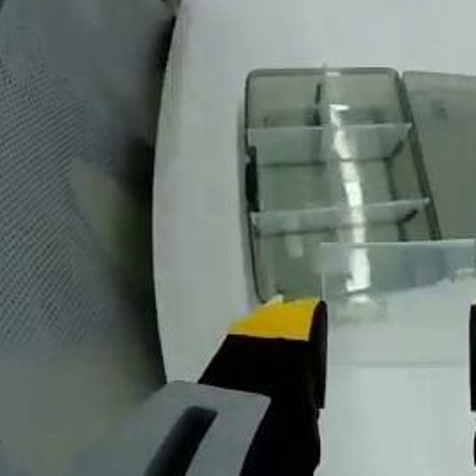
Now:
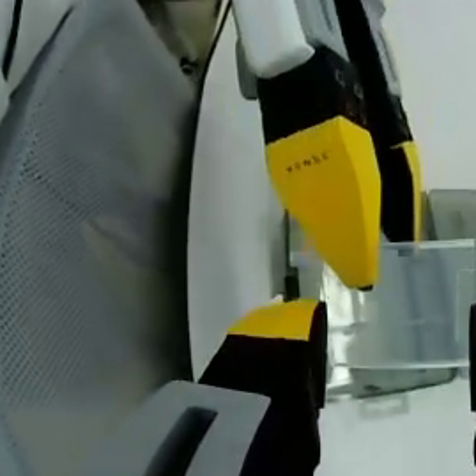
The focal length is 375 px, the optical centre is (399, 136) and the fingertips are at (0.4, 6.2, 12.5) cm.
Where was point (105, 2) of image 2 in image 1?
out of view
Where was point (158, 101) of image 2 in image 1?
[130, 19]
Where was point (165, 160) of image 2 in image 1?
[136, 83]
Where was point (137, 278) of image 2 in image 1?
[101, 200]
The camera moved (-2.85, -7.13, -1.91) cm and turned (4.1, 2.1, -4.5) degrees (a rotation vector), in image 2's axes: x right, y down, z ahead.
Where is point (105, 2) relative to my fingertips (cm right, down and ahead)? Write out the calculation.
Same point in image 1: out of view, so can't triangulate
Estimated depth ≈ 18.9 cm
Right of the camera ≈ -20.5 cm
Down from the camera ≈ -9.4 cm
From the fingertips = (right, down, depth) − fingertips = (-20.5, -9.4, 18.9) − (0.4, 6.2, 12.5) = (-20.9, -15.6, 6.4) cm
If I closed now, would that point be between the fingertips? no
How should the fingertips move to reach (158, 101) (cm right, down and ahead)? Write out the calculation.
Same point in image 1: (130, 19)
Lens distortion: too large to triangulate
Estimated depth ≈ 26.6 cm
Right of the camera ≈ -20.2 cm
Down from the camera ≈ -2.9 cm
From the fingertips = (right, down, depth) − fingertips = (-20.2, -2.9, 26.6) − (0.4, 6.2, 12.5) = (-20.6, -9.1, 14.1) cm
If I closed now, would that point be between the fingertips? no
